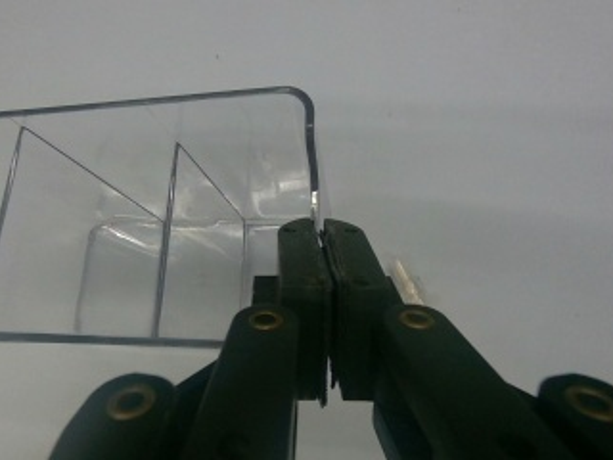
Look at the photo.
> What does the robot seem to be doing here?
The gripper seems to be working near a clear divided container, perhaps to move a small pale object lying beside it.
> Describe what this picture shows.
A dark gripper with its jaws nearly closed is in front of a clear container with dividers on a plain pale surface, with a small pale object partly hidden behind the gripper.
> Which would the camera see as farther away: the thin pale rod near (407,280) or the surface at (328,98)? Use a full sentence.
Of the pair the thin pale rod near (407,280) and the surface at (328,98), the one farther out is the surface at (328,98).
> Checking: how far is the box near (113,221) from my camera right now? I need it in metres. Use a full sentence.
In camera coordinates, the box near (113,221) has a depth of 0.205 m.
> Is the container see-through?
Yes, it is made of clear material.
